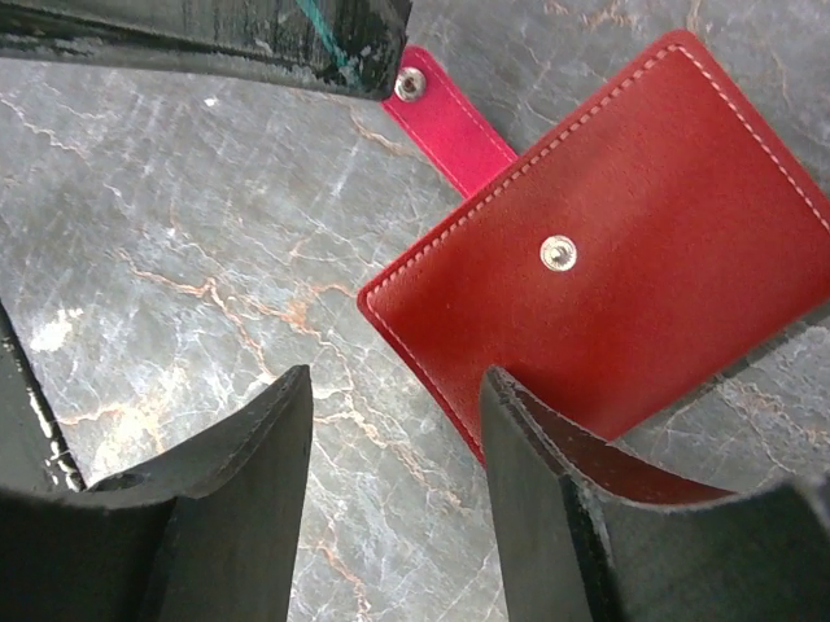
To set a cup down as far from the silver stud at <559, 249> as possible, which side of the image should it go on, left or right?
left
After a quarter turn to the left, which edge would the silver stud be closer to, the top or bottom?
top
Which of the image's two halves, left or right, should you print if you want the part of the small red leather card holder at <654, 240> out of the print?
left
